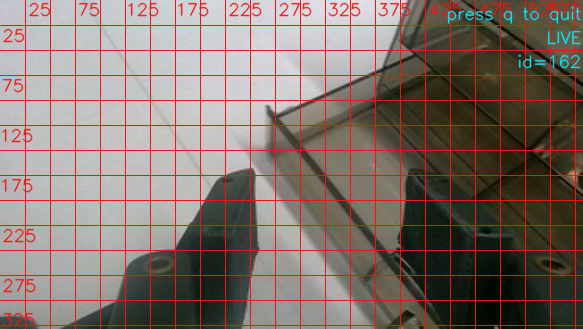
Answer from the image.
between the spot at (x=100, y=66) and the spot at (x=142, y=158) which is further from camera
the spot at (x=100, y=66)

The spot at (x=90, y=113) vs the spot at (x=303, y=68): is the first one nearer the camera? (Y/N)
Y

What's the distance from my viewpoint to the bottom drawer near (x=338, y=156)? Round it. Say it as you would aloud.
eight inches

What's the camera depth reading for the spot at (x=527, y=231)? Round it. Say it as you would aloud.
seven inches

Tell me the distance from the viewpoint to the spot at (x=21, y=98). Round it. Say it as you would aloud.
eight inches

